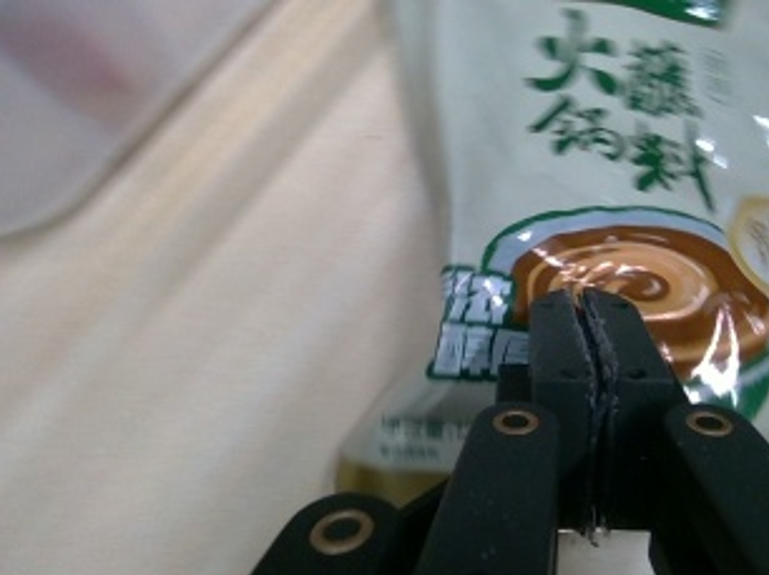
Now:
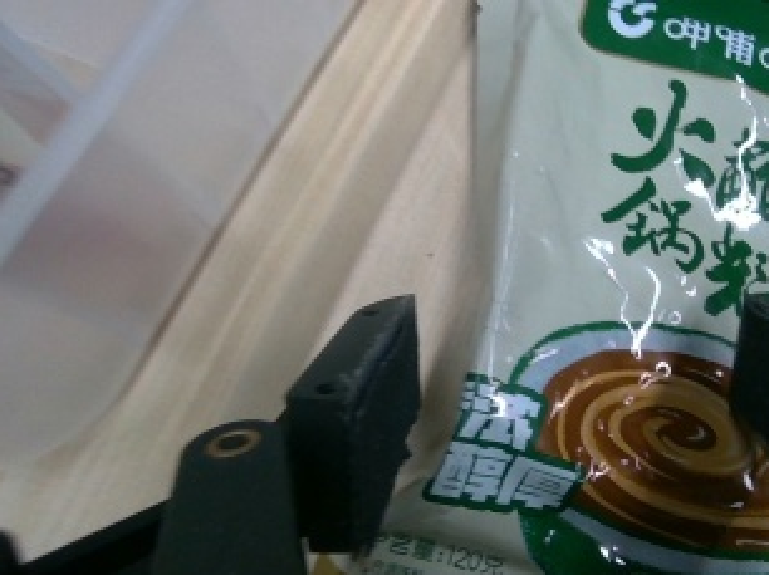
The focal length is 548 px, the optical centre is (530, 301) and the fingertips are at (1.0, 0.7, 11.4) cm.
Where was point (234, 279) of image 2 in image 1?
[198, 131]
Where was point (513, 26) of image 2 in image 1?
out of view
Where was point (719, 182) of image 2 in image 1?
[625, 87]
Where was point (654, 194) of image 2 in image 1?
[570, 105]
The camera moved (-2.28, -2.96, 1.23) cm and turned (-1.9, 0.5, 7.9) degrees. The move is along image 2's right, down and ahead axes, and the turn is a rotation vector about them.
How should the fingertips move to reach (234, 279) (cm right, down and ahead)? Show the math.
Same point in image 1: (198, 131)
Lens distortion: small
Corrected for the turn = (198, 131) rotated by (1.9, -0.5, -7.9) degrees = (166, 158)
Disparity in y = 158 - 279 = -121 px
Pixels from centre = 158 - 301 = -143 px
Depth = (focal length * move down - pixels from centre * move ahead) / disparity = (548 * (-2.96) - (-143) * 1.23) / (-121) = (-1622.08 - (-175.89)) / (-121) = -1446.19 / (-121) = 12.0 cm
Right of the camera = (x - centre x) * depth / focal length = (234 - 530) * 12.0 / 548 = -6.5 cm
Down from the camera = (y - centre y) * depth / focal length = (279 - 301) * 12.0 / 548 = -0.5 cm
From the fingertips = (right, down, depth) - fingertips = (-6.5, -0.5, 12.0) - (1.0, 0.7, 11.4) = (-7.5, -1.2, 0.6) cm
Between the fingers? no
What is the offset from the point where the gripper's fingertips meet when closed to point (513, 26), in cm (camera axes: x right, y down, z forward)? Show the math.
Same point in image 1: out of view, so can't triangulate
Depth ~ 13.4 cm
Right of the camera = (x - centre x) * depth / focal length = (513 - 530) * 13.4 / 548 = -0.4 cm
Down from the camera = (y - centre y) * depth / focal length = (26 - 301) * 13.4 / 548 = -6.7 cm
From the fingertips = (right, down, depth) - fingertips = (-0.4, -6.7, 13.4) - (1.0, 0.7, 11.4) = (-1.4, -7.4, 2.0) cm
Between the fingers? no
